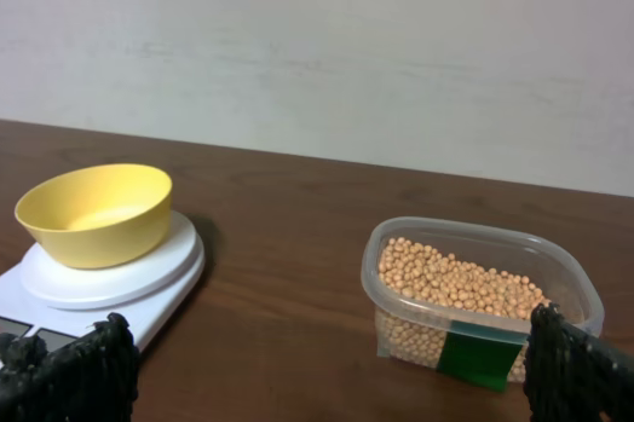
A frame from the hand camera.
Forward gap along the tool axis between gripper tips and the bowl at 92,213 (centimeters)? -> 26.7
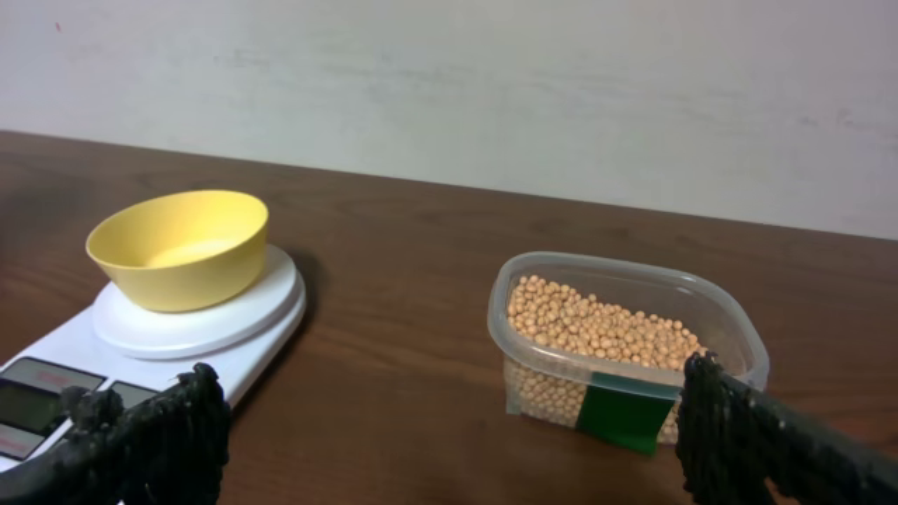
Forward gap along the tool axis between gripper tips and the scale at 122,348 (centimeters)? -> 17.3
